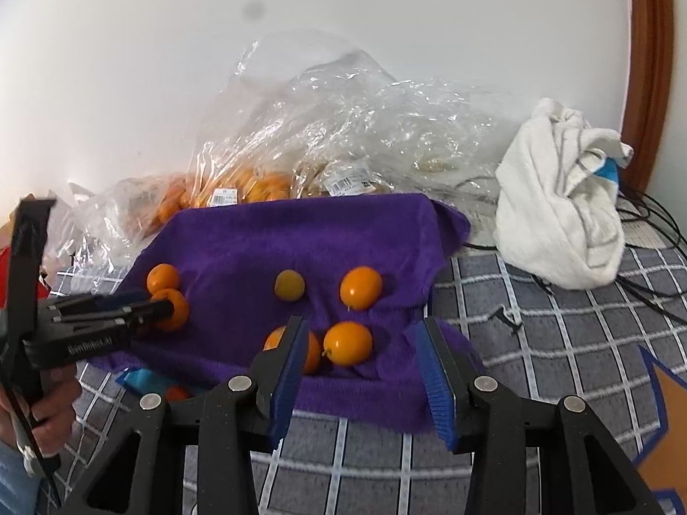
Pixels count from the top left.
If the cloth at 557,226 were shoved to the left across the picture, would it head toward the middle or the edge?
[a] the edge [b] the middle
[b]
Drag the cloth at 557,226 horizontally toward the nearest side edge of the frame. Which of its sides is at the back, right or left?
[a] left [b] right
[a]
